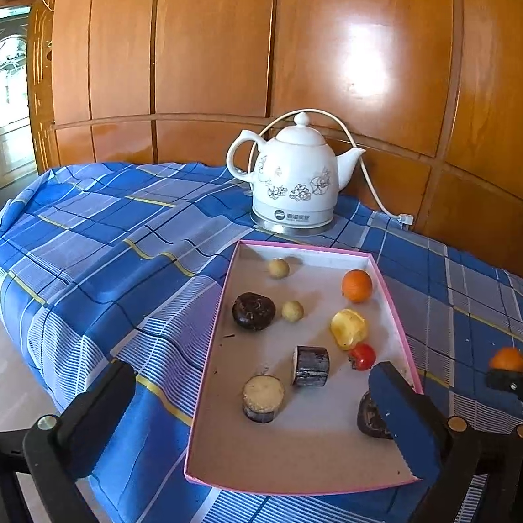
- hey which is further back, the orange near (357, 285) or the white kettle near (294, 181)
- The white kettle
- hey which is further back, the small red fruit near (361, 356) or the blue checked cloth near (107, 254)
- The blue checked cloth
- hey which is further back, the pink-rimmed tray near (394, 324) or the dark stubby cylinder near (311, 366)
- The pink-rimmed tray
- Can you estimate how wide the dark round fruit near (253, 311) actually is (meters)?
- Approx. 0.04 meters
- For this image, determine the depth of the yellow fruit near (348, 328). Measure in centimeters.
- Approx. 27 centimeters
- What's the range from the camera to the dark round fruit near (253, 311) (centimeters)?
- Approx. 28 centimeters
